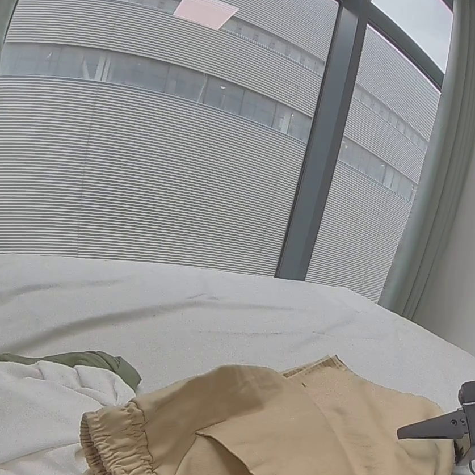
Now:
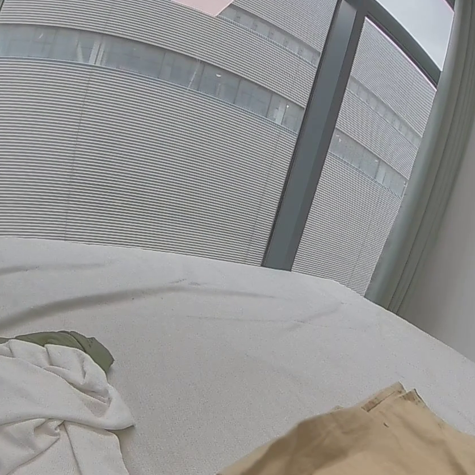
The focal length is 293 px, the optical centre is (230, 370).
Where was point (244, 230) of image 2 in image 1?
[257, 241]
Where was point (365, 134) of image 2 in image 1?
[371, 140]
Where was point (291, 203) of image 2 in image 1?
[302, 212]
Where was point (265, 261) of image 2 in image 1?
[278, 271]
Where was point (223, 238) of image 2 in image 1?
[236, 249]
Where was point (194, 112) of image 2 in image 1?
[203, 126]
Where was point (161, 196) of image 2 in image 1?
[174, 210]
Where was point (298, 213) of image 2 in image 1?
[310, 222]
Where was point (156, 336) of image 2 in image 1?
[179, 353]
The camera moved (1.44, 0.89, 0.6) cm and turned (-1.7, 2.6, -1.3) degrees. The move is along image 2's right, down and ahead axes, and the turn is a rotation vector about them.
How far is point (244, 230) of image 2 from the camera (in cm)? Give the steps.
Match in image 1: (257, 241)
Lens distortion: too large to triangulate
Depth by eye ≈ 131.1 cm
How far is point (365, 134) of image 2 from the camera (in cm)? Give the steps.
Match in image 1: (371, 140)
Lens distortion: too large to triangulate
Depth by eye ≈ 116.0 cm
